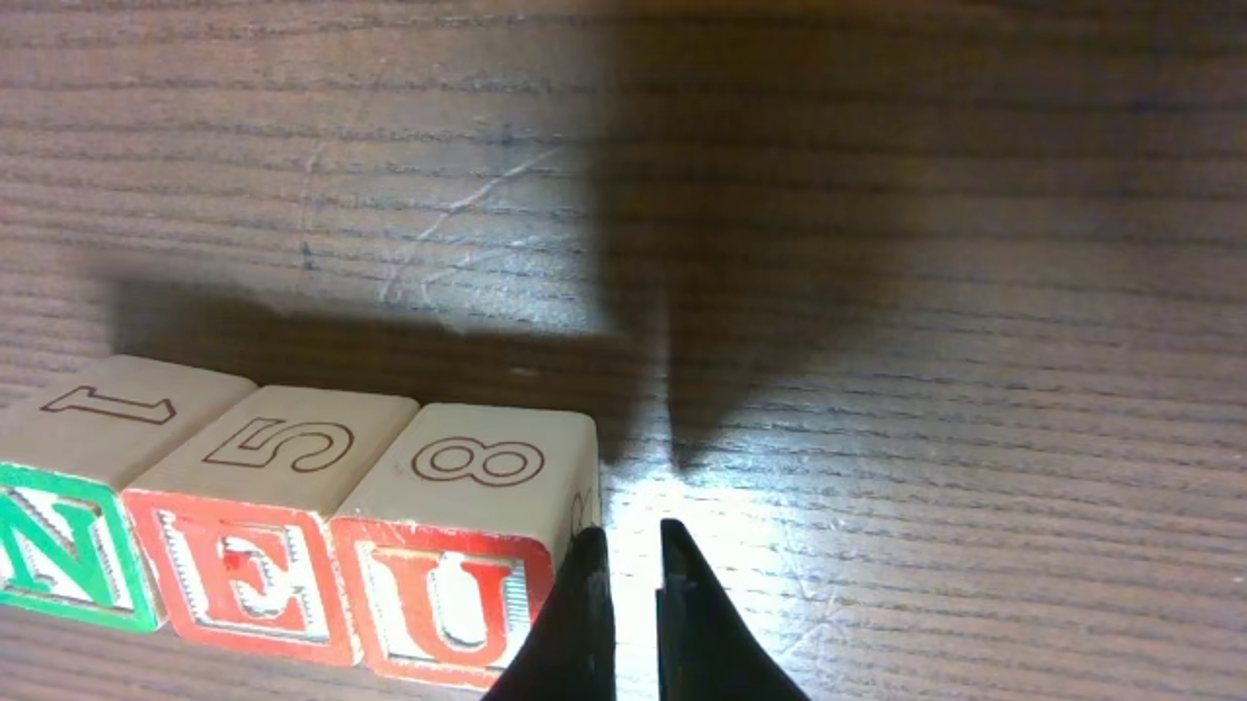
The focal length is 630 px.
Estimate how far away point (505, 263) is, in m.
0.095
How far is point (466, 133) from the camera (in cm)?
8.8
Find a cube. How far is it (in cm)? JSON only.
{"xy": [102, 425], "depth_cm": 9.5}
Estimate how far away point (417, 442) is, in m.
0.096
